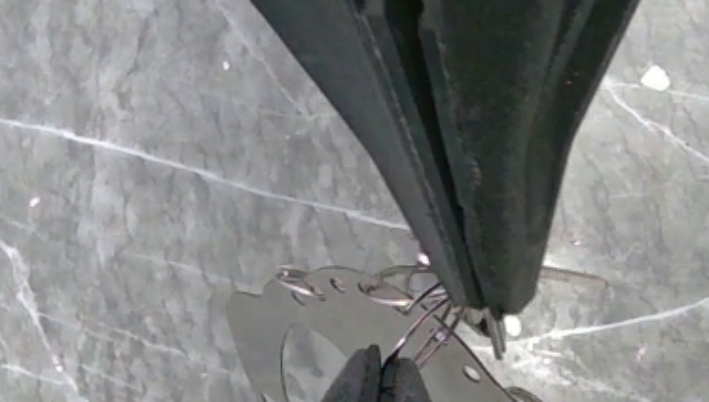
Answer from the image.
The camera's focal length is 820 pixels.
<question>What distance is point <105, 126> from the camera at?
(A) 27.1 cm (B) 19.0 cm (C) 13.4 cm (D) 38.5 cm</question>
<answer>(D)</answer>
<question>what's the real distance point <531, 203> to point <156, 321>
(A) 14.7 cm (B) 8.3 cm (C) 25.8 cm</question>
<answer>(C)</answer>
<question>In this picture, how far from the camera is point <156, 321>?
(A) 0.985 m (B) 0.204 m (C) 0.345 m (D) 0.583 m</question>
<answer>(C)</answer>
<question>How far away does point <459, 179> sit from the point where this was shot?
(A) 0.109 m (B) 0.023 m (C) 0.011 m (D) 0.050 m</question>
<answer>(A)</answer>
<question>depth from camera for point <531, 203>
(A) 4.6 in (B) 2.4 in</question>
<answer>(A)</answer>
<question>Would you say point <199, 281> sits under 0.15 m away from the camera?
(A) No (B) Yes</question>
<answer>(A)</answer>
